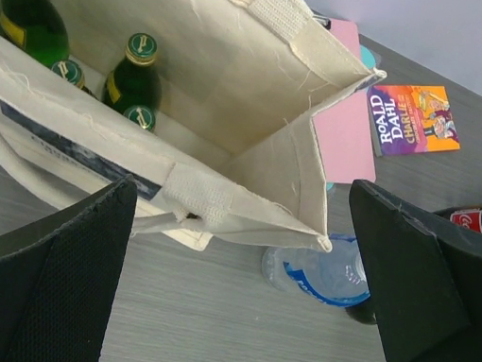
To bring the green bottle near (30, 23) to the horizontal middle of the image, push it to the right.
To place the canvas bag near (250, 67) at the green bottle, the robot would have to move it horizontally to the left in the image.
